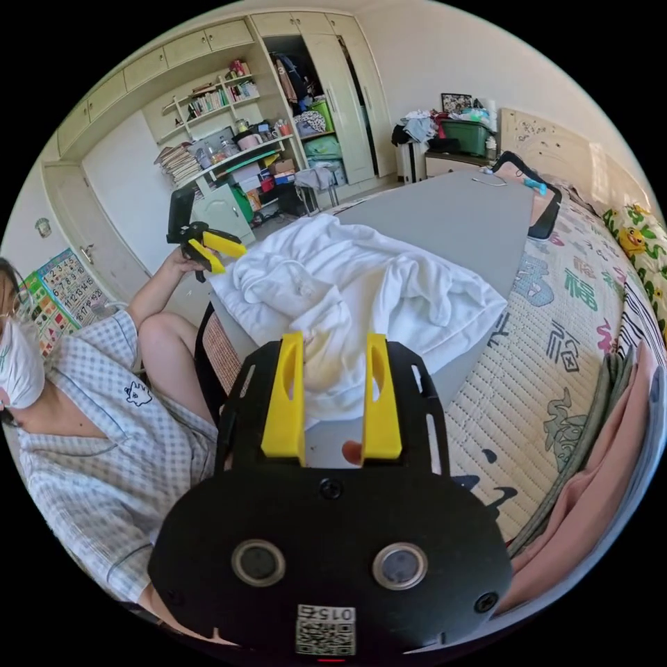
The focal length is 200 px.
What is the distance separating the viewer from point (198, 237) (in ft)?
0.993

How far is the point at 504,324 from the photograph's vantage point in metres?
0.215

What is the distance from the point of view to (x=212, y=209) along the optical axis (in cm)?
162.7

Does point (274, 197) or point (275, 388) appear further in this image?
point (274, 197)

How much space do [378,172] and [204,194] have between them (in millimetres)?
2331

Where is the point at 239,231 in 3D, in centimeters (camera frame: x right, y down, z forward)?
(-108.8, -125.3, 196.9)

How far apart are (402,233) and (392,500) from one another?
46.6cm

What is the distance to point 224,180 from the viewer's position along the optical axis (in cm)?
161.8

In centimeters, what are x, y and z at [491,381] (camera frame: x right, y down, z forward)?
(19.3, 5.2, 18.6)

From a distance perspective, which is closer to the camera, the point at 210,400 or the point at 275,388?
the point at 275,388

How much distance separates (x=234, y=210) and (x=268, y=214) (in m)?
0.757

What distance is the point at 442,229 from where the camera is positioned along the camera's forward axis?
0.369 metres

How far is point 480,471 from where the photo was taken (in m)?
0.138

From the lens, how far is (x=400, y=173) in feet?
7.252

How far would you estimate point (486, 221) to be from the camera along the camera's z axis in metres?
0.358

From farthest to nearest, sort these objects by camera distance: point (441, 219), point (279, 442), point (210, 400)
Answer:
point (441, 219)
point (210, 400)
point (279, 442)

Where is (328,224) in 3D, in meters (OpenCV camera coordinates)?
(-0.006, -0.269, 0.422)

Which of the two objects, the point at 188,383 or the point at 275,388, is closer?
the point at 275,388

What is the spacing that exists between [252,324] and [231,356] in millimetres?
72

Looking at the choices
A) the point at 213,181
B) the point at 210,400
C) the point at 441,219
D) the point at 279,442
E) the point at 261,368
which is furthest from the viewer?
the point at 213,181

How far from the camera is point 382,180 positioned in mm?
2318

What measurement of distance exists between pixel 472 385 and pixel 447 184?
908 mm

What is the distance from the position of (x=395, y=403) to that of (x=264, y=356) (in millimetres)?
67
